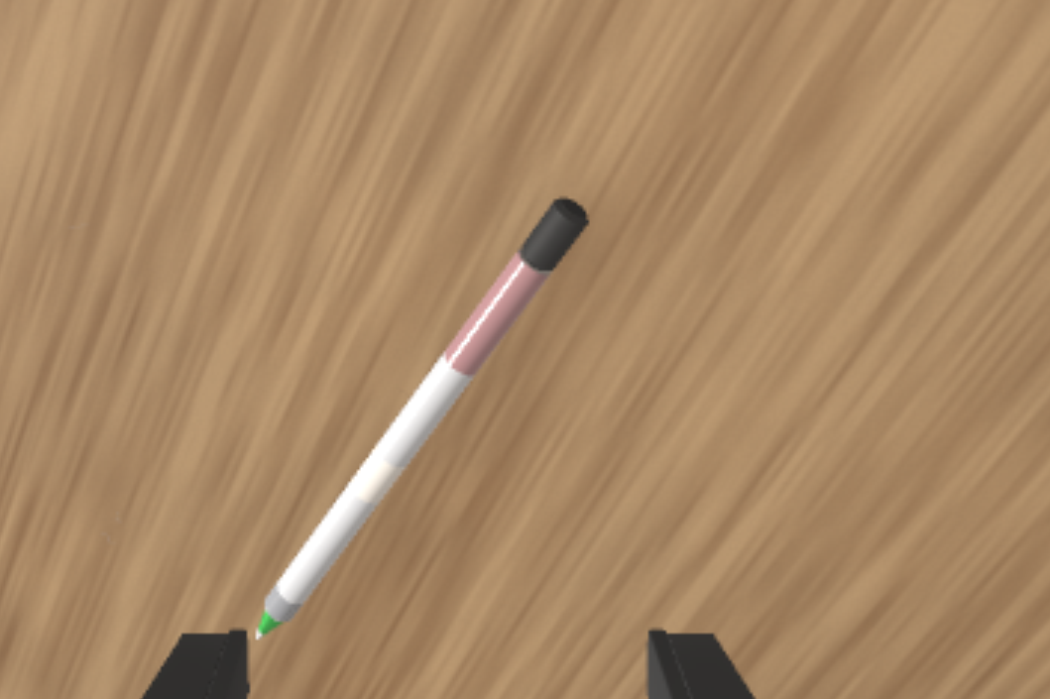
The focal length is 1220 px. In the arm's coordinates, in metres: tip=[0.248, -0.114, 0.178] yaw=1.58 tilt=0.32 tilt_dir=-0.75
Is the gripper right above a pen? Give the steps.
Pen: pixel (426, 406)
Going straight down, the gripper lands at: (567, 280)
Error right in the picture ≈ -0.024 m
Error up in the picture ≈ -0.025 m
Picture right, in the arm's axes = (cos(yaw), sin(yaw)) = (cos(1.58), sin(1.58)) = (-0.009, 1.000)
Picture up, in the arm's axes = (-sin(yaw), cos(yaw)) = (-1.000, -0.009)
Move = error right × picture right + error up × picture up = -0.024 × (-0.009, 1.000) + (-0.025) × (-1.000, -0.009) = (0.025, -0.024) m
New position = tip + move = (0.248, -0.114) + (0.025, -0.024) = (0.273, -0.138) m
Length of the move = √(0.025² + (-0.024)²) = 0.035 m
Lined up (within 0.02 m)? 0.035 ≥ 0.02, so no
